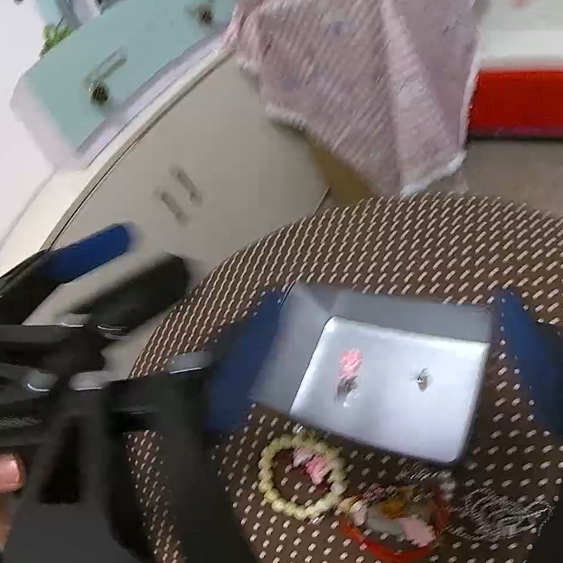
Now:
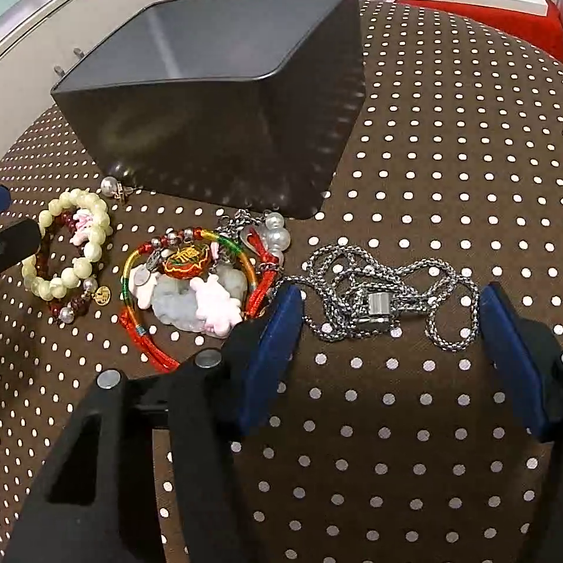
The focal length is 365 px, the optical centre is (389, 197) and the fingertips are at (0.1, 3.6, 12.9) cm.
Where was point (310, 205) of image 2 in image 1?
[466, 455]
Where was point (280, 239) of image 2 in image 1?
[451, 488]
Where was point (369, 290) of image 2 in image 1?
[505, 523]
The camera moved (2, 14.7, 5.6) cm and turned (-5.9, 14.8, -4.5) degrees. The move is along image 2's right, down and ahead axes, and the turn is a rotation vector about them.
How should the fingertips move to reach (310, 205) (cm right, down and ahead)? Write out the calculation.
Same point in image 1: (466, 455)
Lens distortion: too large to triangulate
Depth by eye ≈ 14.6 cm
Right of the camera = (x − centre x) × depth ÷ focal length = (310 − 389) × 14.6 ÷ 365 = -3.2 cm
Down from the camera = (y − centre y) × depth ÷ focal length = (205 − 197) × 14.6 ÷ 365 = 0.3 cm
From the fingertips = (right, down, depth) − fingertips = (-3.2, 0.3, 14.6) − (0.1, 3.6, 12.9) = (-3.3, -3.3, 1.7) cm
Between the fingers? no
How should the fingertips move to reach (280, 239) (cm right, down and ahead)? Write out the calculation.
Same point in image 1: (451, 488)
Lens distortion: too large to triangulate
Depth by eye ≈ 13.5 cm
Right of the camera ≈ -4.2 cm
Down from the camera ≈ 1.6 cm
From the fingertips = (right, down, depth) − fingertips = (-4.2, 1.6, 13.5) − (0.1, 3.6, 12.9) = (-4.3, -2.0, 0.6) cm
Between the fingers? maybe
